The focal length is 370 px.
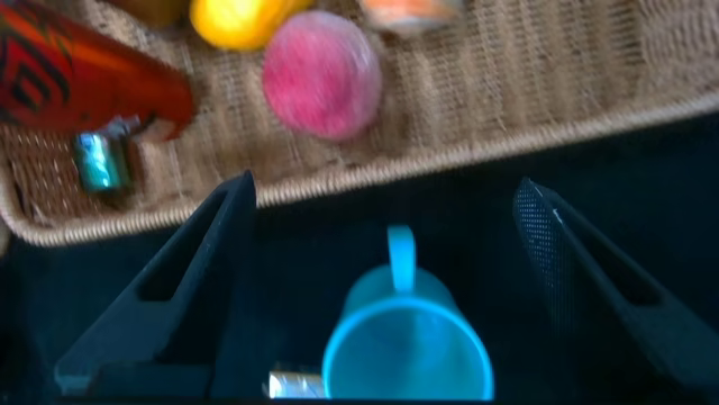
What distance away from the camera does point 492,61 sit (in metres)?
0.238

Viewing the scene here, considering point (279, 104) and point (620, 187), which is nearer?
point (279, 104)

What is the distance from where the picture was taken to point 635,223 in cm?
24.2

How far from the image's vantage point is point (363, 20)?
0.235m

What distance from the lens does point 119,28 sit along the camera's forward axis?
10.09 inches

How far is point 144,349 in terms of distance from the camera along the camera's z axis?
2.66 inches

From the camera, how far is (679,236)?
0.240 metres

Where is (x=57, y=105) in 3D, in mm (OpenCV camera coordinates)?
(-130, -44, 157)

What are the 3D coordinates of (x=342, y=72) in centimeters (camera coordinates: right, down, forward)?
(-0.7, -6.6, 18.0)

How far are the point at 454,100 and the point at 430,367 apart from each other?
0.170 metres

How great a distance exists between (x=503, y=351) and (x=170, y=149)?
0.915 feet

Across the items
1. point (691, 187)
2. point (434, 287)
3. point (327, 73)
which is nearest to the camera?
point (327, 73)

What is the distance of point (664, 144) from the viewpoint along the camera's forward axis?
23.6 centimetres

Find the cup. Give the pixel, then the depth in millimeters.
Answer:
[407, 344], 226 millimeters

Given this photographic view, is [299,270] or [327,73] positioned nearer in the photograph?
[327,73]

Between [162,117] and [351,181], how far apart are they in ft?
0.415

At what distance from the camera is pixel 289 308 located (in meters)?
0.269

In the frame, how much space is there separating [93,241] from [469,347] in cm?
28.0
